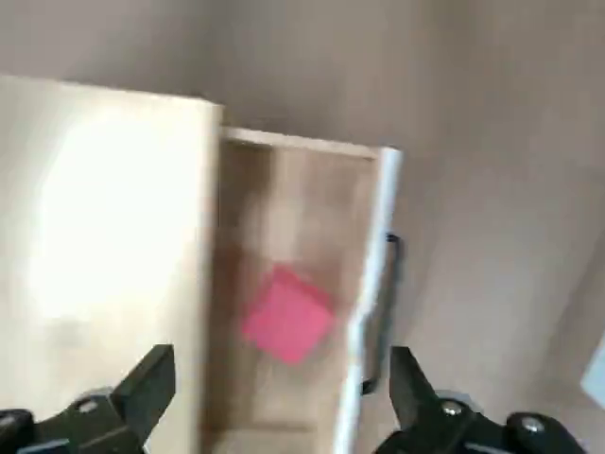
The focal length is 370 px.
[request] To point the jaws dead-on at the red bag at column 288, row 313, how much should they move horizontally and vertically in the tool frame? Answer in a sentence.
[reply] Move the gripper 0.8 centimeters left and 4.4 centimeters down.
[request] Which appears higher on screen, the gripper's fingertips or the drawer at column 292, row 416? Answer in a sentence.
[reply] The gripper's fingertips are higher in the shot.
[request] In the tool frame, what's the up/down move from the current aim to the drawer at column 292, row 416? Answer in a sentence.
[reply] Go 22.8 centimeters down.
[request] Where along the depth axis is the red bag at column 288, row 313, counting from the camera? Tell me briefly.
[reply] About 32.9 centimeters.
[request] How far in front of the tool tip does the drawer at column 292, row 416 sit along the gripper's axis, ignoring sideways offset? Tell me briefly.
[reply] About 29.2 centimeters along the axis.
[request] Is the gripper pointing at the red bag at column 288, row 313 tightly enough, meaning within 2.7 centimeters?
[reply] Nope.
